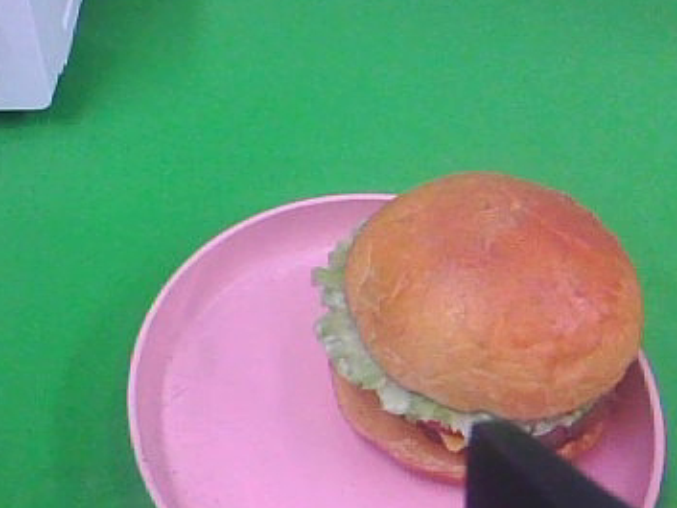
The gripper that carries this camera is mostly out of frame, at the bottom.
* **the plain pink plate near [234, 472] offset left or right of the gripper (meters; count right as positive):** +0.018
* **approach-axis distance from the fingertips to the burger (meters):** 0.197
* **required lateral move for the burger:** right
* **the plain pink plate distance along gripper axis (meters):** 0.234
